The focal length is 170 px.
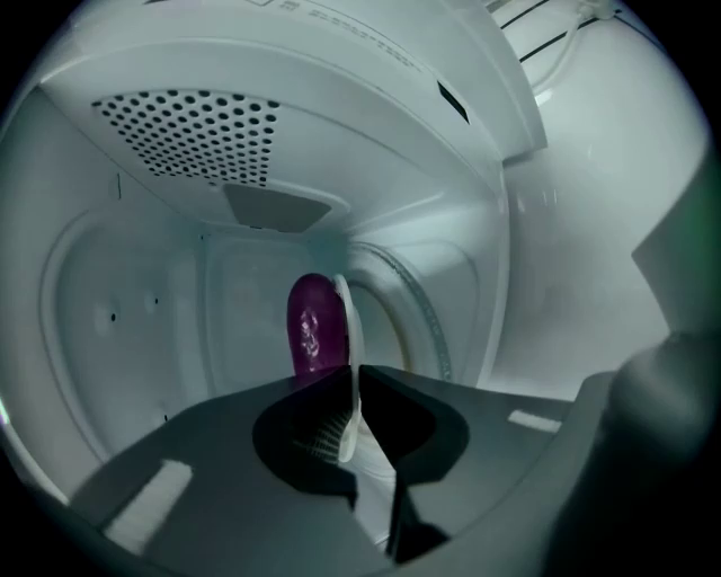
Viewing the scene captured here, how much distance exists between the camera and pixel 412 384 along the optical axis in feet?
0.229

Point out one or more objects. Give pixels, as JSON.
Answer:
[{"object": "white plate", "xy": [354, 336]}, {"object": "purple eggplant", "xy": [313, 328]}]

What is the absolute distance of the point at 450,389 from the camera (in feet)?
0.201
